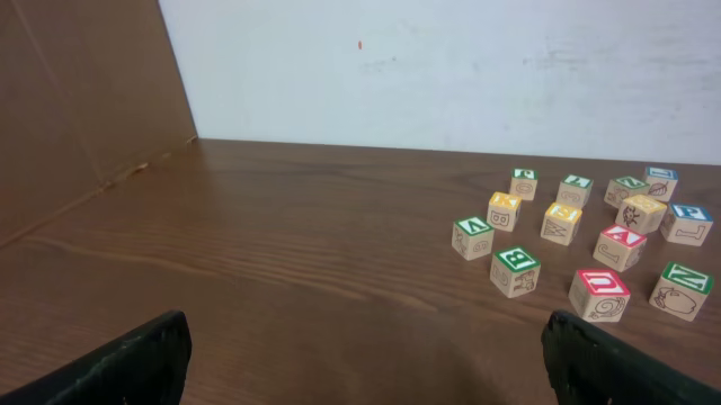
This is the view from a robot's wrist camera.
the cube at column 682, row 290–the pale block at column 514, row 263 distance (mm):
125
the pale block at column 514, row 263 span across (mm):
45
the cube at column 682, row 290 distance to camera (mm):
286
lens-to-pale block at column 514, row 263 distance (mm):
318
